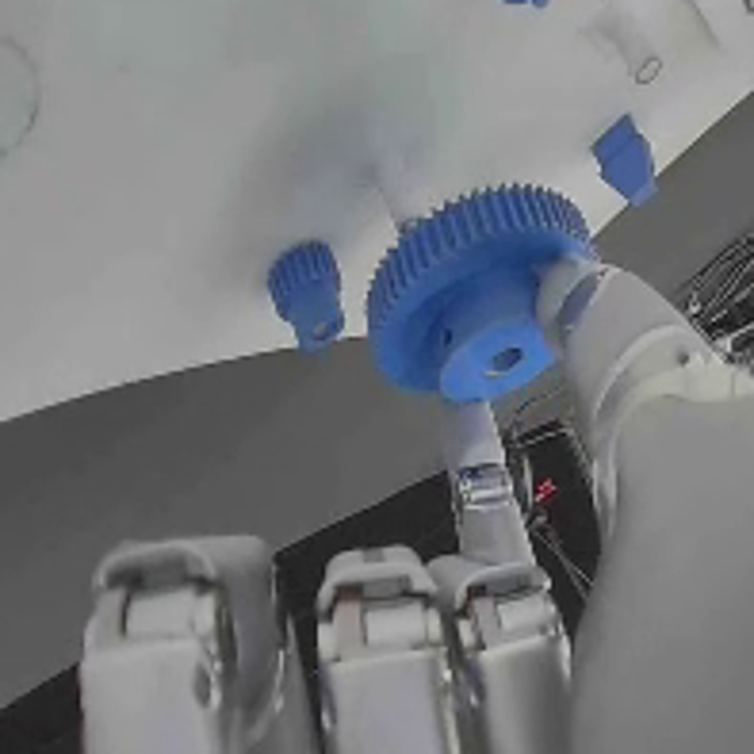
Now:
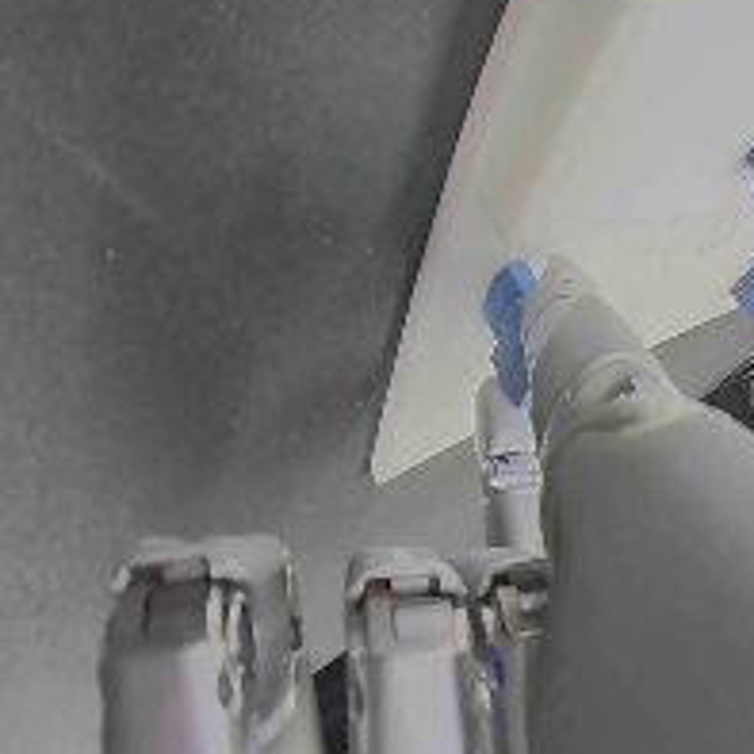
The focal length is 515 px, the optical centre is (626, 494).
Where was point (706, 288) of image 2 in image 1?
[137, 282]
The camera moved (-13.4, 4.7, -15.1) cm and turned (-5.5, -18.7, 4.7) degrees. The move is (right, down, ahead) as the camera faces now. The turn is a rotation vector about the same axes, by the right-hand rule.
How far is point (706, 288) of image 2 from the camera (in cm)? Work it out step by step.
Same point in image 1: (137, 282)
Lens distortion: too large to triangulate
Depth by eye ≈ 27.2 cm
